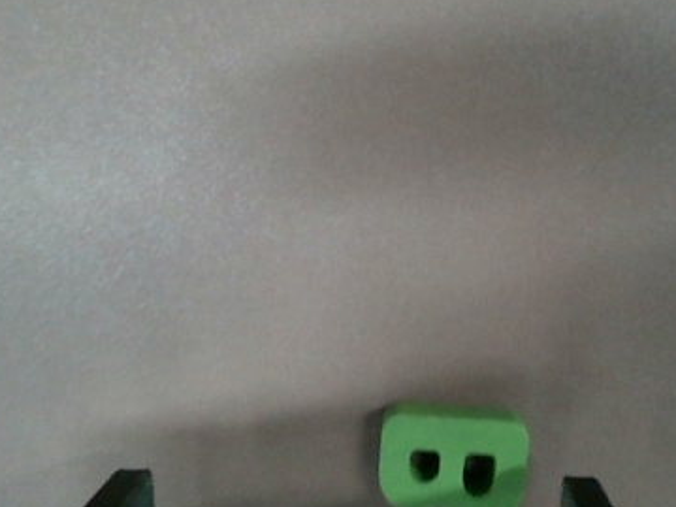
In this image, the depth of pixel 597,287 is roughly 158 mm.
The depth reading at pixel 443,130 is 156 mm.
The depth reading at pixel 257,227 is 163 mm.
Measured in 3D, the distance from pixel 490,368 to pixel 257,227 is 61 mm.
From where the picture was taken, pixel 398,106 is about 156 mm away.
